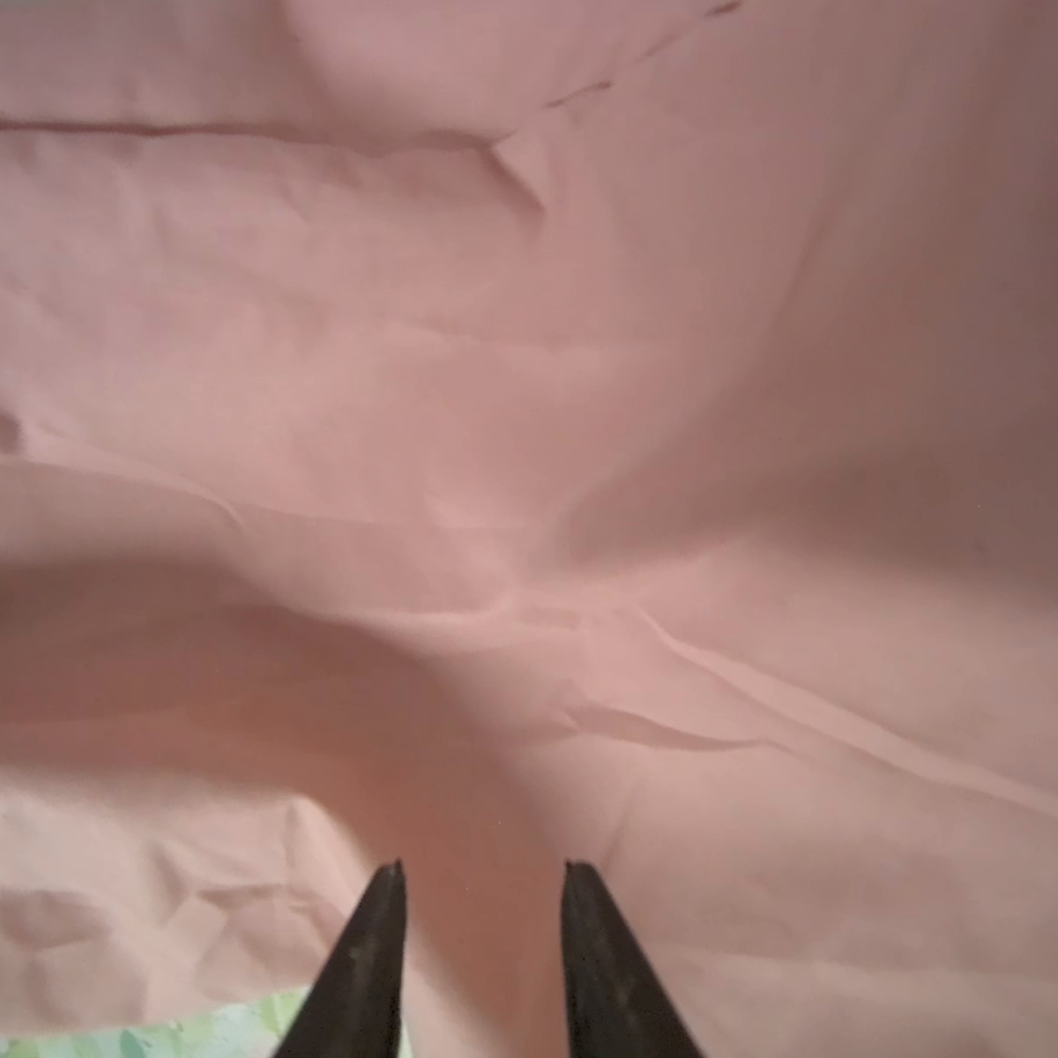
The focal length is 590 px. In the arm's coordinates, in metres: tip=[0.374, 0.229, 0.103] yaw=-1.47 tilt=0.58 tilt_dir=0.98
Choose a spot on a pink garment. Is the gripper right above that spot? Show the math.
Pink garment: at (478, 438)
Where the gripper would land: (611, 712)
Offset right in the picture ≈ -0.037 m
Offset up in the picture ≈ 0.073 m
Picture right, in the arm's axes = (cos(yaw), sin(yaw)) = (cos(-1.47), sin(-1.47)) = (0.101, -0.995)
Picture up, in the arm's axes = (-sin(yaw), cos(yaw)) = (0.995, 0.101)
Move = offset right × picture right + offset up × picture up = -0.037 × (0.101, -0.995) + 0.073 × (0.995, 0.101) = (0.069, 0.044) m
Target = tip + move = (0.374, 0.229) + (0.069, 0.044) = (0.443, 0.273) m
Length of the move = √(0.069² + 0.044²) = 0.082 m
Lined up (within 0.02 m)? 0.082 ≥ 0.02, so no
